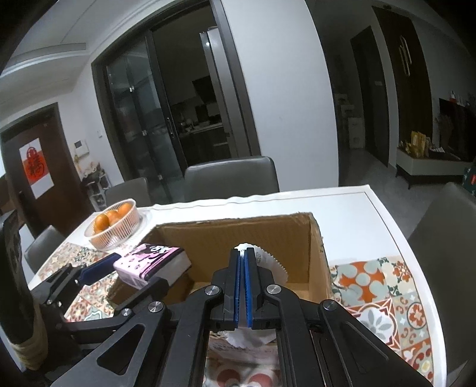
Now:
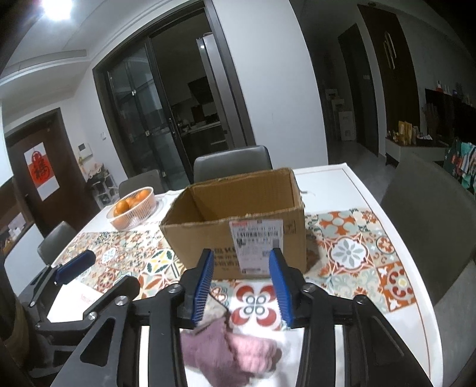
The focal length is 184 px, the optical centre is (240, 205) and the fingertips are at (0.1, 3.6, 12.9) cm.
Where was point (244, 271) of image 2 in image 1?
[231, 350]
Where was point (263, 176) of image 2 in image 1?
[266, 223]
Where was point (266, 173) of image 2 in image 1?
[271, 219]
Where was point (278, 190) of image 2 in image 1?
[288, 242]
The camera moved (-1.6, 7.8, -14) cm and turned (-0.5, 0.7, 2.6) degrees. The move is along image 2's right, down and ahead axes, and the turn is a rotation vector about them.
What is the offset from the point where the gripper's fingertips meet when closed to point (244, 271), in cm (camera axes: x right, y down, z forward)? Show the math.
Match in image 1: (231, 350)
Lens distortion: too large to triangulate
Estimated depth: about 31.6 cm
Right of the camera: about 0.7 cm
Down from the camera: about 12.0 cm
Offset = (right, down, depth) - fingertips = (0.7, 12.0, 31.6) - (0.1, 3.6, 12.9) = (0.6, 8.4, 18.7) cm
If I closed now, would that point be between the fingertips? no
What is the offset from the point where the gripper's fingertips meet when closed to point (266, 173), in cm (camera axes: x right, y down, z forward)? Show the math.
Match in image 1: (271, 219)
Lens distortion: small
Without the rotation = (271, 219) rotated by (0.5, -0.7, -2.6) degrees = (269, 216)
Shift in y = 216 - 173 = 43 px
Pixels from centre = 216 - 205 = 11 px
Depth = (focal length * move down - pixels from centre * move ahead) / shift = (184 * 7.8 - 11 * (-14)) / 43 = (1435.2 - (-154)) / 43 = 1589.2 / 43 = 37.0 cm
Right of the camera = (x - centre x) * depth / focal length = (266 - 240) * 37.0 / 184 = 5.2 cm
Down from the camera = (y - centre y) * depth / focal length = (173 - 205) * 37.0 / 184 = -6.4 cm
Offset = (right, down, depth) - fingertips = (5.2, -6.4, 37.0) - (0.1, 3.6, 12.9) = (5.1, -10.0, 24.1) cm
If I closed now, would that point be between the fingertips? no
